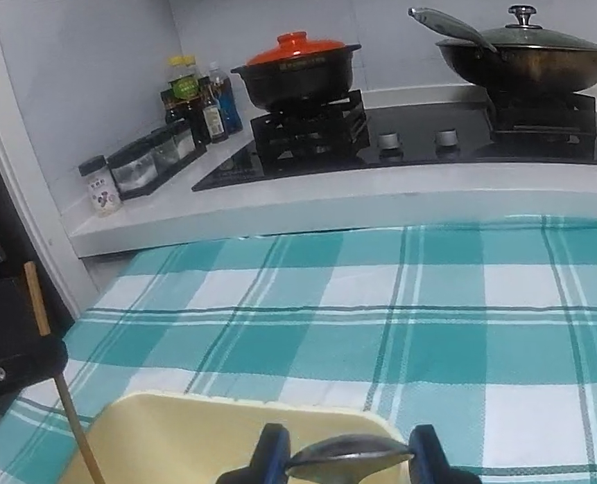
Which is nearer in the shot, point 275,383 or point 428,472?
point 428,472

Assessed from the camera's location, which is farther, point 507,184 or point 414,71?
point 414,71

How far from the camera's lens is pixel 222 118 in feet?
3.411

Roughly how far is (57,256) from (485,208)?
2.310 feet

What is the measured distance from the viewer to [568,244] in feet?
1.377

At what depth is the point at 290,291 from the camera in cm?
47.2

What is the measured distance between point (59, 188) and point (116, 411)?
0.654 metres

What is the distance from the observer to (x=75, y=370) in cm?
44.7

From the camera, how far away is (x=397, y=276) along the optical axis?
44.5 cm

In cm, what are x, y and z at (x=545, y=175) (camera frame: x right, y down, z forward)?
(31.1, -9.9, 48.0)

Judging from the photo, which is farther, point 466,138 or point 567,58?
point 466,138

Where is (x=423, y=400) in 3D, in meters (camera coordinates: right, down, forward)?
(0.094, 0.119, 0.297)

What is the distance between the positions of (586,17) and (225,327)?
1.008m

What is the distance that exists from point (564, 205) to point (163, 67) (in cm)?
96.0

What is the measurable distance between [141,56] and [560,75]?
0.886 meters

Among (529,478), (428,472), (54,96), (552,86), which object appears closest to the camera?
(428,472)

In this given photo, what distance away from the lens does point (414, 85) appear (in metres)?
0.972

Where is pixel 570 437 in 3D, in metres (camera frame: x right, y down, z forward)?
(0.188, 0.129, 0.227)

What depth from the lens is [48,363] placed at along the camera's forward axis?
0.149 metres

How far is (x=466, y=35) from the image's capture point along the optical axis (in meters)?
0.471

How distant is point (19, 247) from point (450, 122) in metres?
0.835

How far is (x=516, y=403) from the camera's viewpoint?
26.8 centimetres

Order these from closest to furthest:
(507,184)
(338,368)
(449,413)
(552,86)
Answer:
(449,413), (338,368), (507,184), (552,86)
